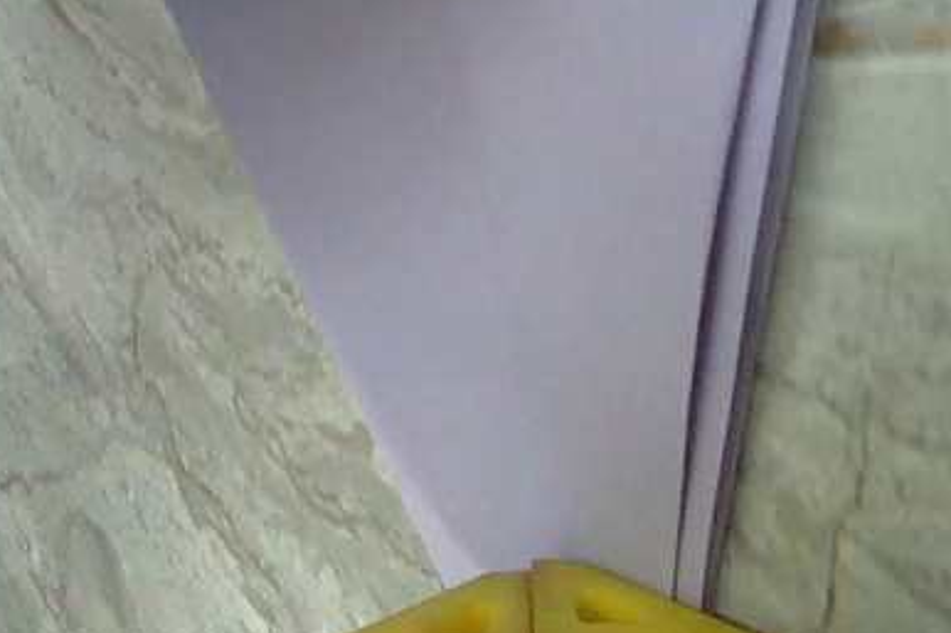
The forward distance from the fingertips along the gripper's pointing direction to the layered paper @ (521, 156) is 1.1cm.
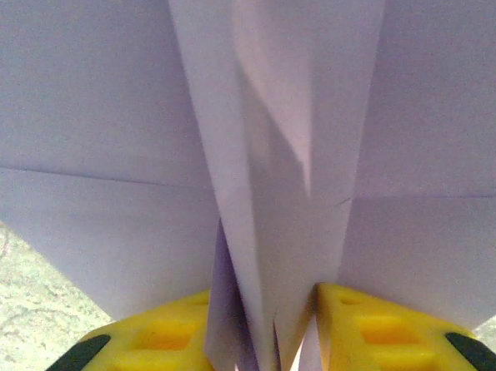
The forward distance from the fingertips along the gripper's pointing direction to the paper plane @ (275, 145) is 0.9cm.
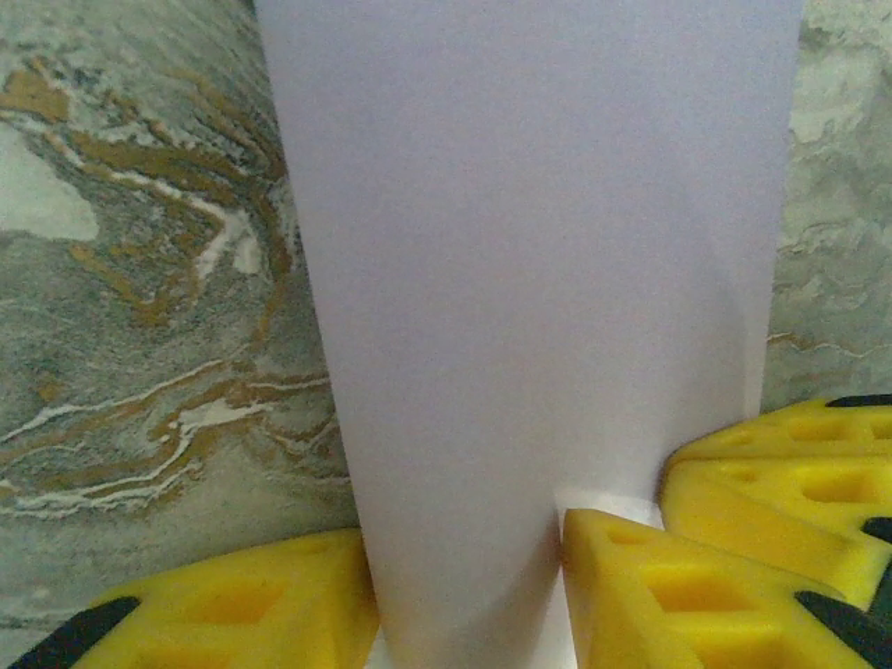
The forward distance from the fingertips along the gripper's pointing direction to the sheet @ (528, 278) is 0.6cm.
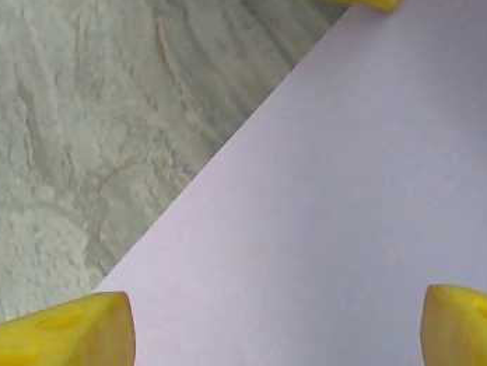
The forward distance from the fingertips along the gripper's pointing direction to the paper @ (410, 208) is 7.7cm.
